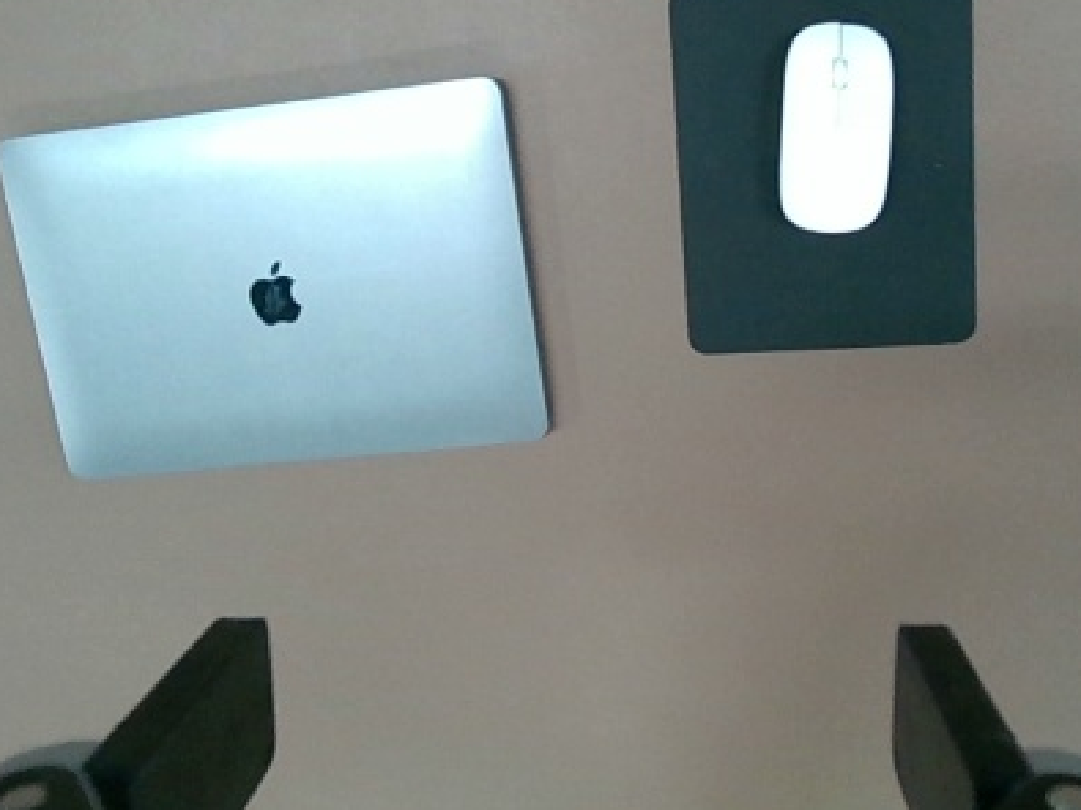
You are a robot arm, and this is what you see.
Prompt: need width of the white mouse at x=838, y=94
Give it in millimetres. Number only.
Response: 57

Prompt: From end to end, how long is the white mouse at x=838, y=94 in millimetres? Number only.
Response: 113

